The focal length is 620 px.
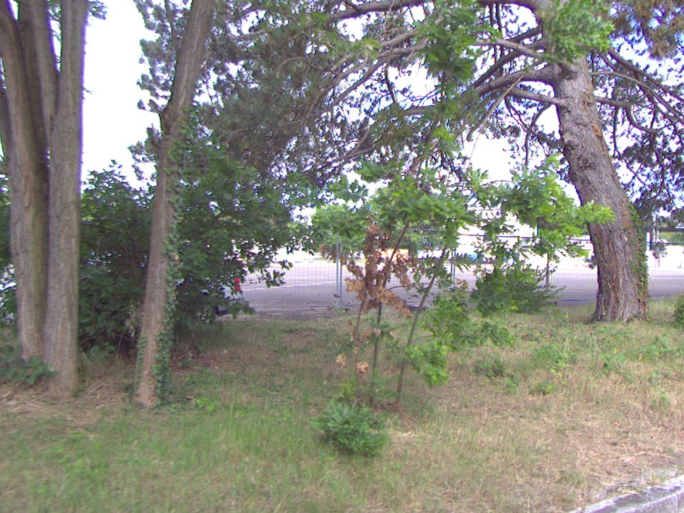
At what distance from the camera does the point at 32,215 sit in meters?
5.35

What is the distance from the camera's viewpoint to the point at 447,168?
17.5m

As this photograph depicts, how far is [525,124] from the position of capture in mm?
14526

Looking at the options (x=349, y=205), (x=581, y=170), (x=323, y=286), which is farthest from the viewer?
(x=323, y=286)

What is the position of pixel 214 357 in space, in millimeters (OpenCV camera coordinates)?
(-1538, 1170, 7494)

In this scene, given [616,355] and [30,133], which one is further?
[616,355]

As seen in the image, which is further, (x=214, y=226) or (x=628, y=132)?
(x=628, y=132)

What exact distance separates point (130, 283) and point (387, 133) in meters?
8.14

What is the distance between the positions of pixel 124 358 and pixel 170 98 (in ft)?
10.4

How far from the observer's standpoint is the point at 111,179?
750 cm

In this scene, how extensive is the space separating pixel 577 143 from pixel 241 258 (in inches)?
255

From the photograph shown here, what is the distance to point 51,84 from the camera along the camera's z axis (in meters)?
4.98

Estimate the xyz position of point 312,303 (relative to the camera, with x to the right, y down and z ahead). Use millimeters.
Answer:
(-743, 1151, 15825)

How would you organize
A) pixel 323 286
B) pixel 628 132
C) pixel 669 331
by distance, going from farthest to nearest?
1. pixel 323 286
2. pixel 628 132
3. pixel 669 331

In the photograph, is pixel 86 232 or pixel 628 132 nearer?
pixel 86 232

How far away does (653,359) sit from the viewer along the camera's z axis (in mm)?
6347

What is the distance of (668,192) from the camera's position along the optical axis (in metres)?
15.7

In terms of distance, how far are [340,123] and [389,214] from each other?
13.7 metres

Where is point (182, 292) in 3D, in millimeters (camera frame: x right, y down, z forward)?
(-1998, 436, 7816)

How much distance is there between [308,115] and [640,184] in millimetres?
10156

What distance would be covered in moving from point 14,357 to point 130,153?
9.99 meters

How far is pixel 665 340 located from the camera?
7.80 metres

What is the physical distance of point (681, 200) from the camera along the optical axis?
16746mm
